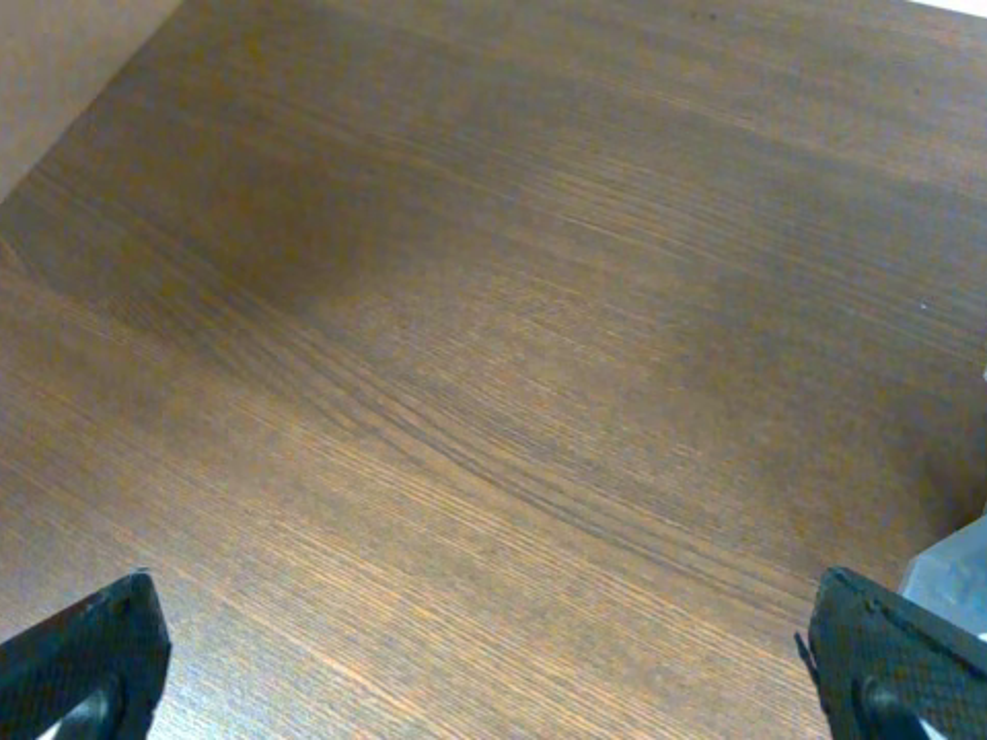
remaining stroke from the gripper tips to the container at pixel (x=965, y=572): 126 mm
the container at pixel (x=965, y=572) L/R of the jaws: Right
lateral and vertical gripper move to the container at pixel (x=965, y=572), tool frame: 183 mm to the right / 111 mm down
